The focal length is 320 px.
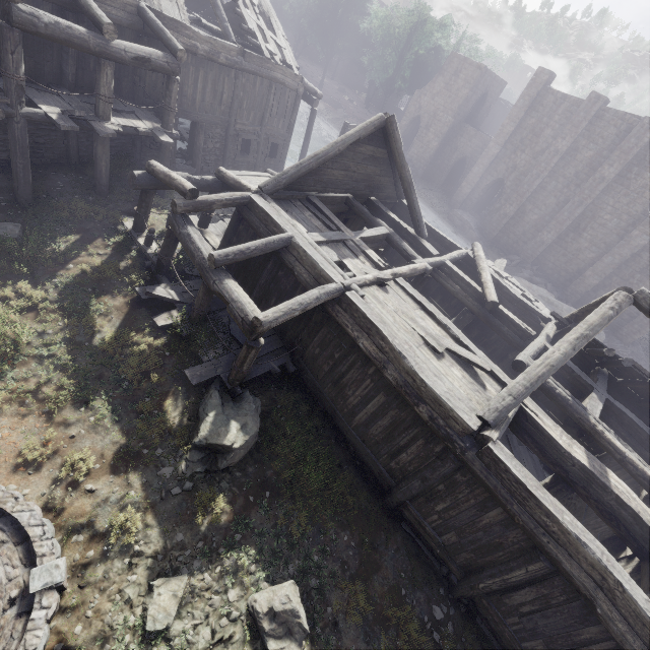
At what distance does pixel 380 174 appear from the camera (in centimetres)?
1385

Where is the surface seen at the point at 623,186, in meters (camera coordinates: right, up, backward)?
(23.02, 10.70, -25.09)

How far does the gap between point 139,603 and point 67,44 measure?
13680 mm

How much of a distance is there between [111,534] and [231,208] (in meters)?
16.1

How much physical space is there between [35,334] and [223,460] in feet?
18.3

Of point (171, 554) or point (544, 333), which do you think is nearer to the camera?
point (171, 554)

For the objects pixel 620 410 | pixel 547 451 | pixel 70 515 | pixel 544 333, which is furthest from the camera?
pixel 544 333

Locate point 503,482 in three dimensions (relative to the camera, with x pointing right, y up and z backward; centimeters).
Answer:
(364, -323, -664)

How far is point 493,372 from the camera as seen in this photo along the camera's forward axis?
8742 mm

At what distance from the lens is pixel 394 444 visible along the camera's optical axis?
328 inches

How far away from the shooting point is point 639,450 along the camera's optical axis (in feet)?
33.1

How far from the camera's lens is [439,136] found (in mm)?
34469

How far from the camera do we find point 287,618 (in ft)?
20.0

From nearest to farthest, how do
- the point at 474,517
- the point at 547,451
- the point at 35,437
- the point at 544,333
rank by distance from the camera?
the point at 35,437 < the point at 474,517 < the point at 547,451 < the point at 544,333

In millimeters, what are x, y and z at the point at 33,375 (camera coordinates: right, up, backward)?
(-6612, -1138, -7359)

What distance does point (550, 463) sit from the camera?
8172 mm

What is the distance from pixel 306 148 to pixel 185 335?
60.3ft

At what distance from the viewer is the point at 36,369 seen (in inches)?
294

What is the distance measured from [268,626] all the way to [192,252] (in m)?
8.32

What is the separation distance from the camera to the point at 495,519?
6.92 metres

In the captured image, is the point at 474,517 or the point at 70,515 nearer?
the point at 70,515

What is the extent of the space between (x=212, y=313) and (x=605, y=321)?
1062 centimetres

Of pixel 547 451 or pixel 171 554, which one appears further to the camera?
pixel 547 451
